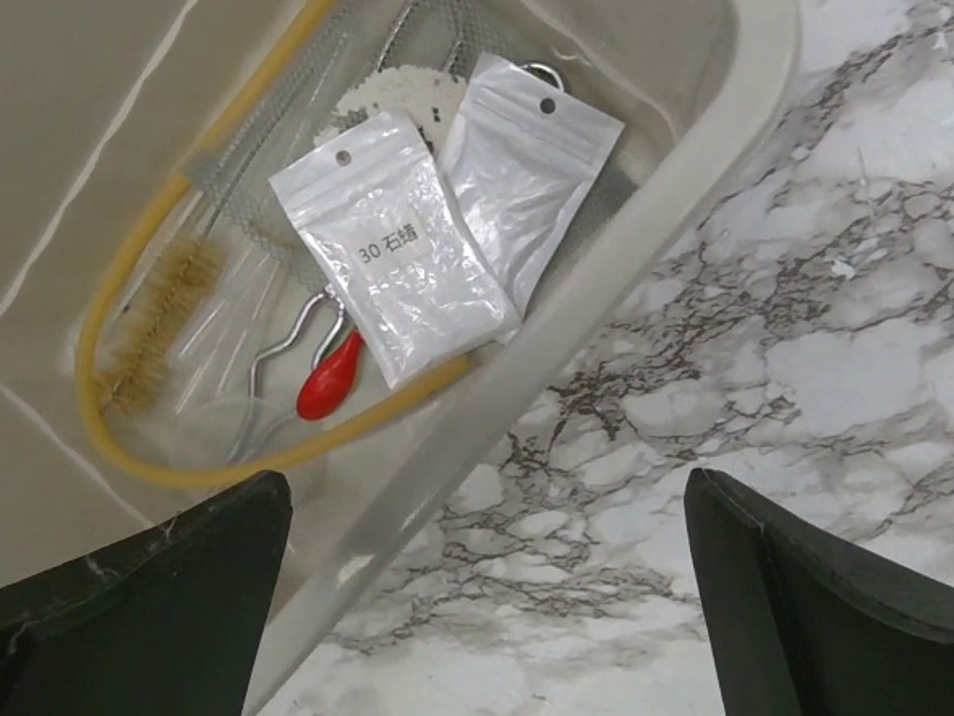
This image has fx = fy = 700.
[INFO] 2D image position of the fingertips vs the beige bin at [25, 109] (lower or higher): Lower
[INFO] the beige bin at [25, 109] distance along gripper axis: 15 centimeters
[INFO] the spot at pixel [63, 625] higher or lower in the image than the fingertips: Lower
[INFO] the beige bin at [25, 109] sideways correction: Left: 16 centimeters
